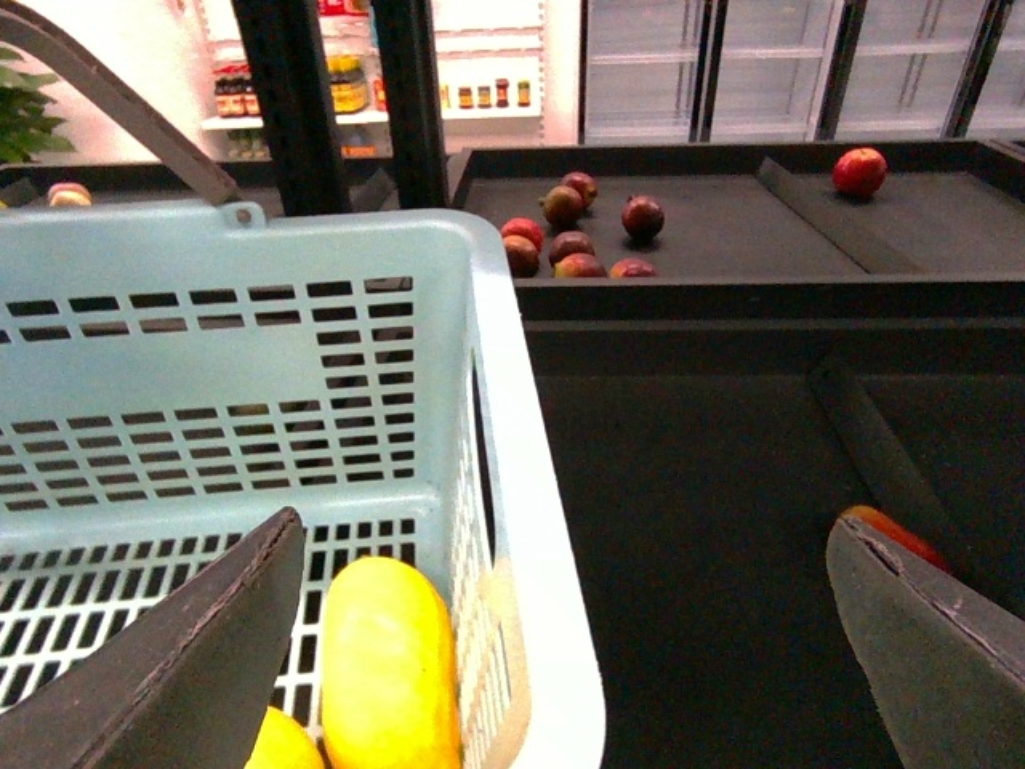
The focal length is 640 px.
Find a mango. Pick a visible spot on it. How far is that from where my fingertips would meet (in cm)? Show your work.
Where the fingertips would meet: pixel (563, 535), depth ≈ 10.0 cm
Mango: pixel (389, 664), depth ≈ 26.2 cm
Ahead = object depth − fingertip depth = 26.2 − 10.0 = 16.2 cm
Right of the fingertips ≈ -5.9 cm
Down from the fingertips ≈ 9.0 cm
Distance = √(ahead² + right² + down²) = √(16.2² + (-5.9)² + 9.0²) = 19.4 cm
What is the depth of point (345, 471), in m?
0.378
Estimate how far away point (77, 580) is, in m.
0.357
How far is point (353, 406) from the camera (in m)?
0.356
